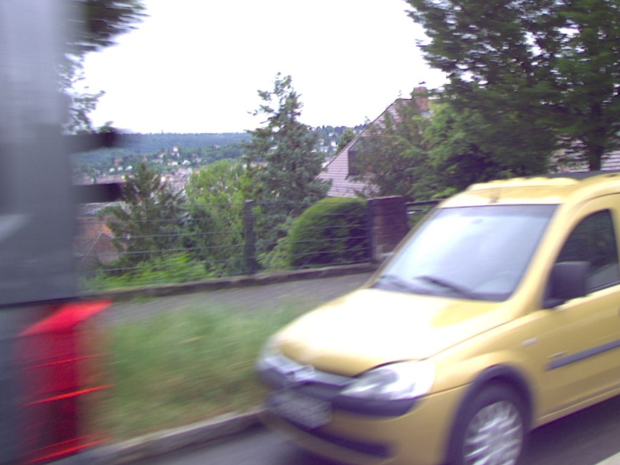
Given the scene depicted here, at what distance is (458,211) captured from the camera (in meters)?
5.02

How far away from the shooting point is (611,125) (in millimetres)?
8091

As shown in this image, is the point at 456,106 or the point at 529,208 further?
the point at 456,106

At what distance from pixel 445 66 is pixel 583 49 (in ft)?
6.21

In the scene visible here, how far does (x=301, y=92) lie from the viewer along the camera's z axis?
99.6 feet

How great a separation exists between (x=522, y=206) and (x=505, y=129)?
15.6 feet

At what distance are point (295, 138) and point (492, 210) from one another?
74.1 ft

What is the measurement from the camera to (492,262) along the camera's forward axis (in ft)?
18.1

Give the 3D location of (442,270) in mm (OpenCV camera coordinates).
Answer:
(1082, 299, 5145)

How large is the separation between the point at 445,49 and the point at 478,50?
0.66 m

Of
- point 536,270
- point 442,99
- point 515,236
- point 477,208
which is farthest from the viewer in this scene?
point 442,99

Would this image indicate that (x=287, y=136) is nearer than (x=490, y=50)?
No

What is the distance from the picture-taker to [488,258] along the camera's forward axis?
5522mm

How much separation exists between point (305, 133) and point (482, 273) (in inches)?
959

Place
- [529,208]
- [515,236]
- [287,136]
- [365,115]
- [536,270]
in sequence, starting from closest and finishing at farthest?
[529,208], [515,236], [536,270], [365,115], [287,136]

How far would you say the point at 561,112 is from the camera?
7606 millimetres

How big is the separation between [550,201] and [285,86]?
86.4 feet

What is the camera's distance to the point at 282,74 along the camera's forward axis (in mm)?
29544

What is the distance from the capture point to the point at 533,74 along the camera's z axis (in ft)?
27.9

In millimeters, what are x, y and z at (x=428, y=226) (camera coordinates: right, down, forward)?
(941, -52, 4973)

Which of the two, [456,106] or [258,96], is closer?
[456,106]

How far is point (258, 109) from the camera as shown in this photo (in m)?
29.5

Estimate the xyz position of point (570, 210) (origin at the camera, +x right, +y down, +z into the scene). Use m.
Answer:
(1.70, -0.14, 4.01)
